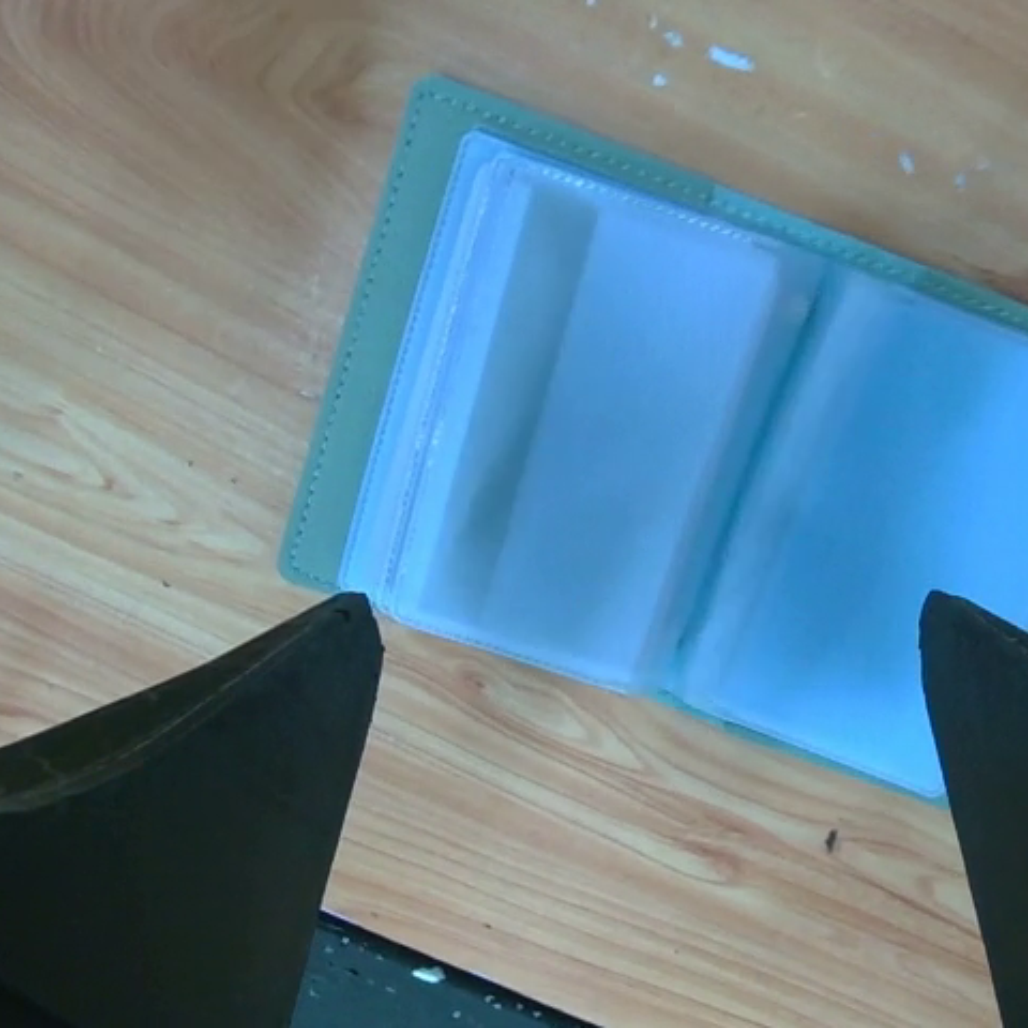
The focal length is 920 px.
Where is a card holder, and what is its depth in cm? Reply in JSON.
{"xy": [699, 429], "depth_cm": 17.7}
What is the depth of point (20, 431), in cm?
19.1
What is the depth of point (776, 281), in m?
0.17
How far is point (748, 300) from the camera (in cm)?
16.9
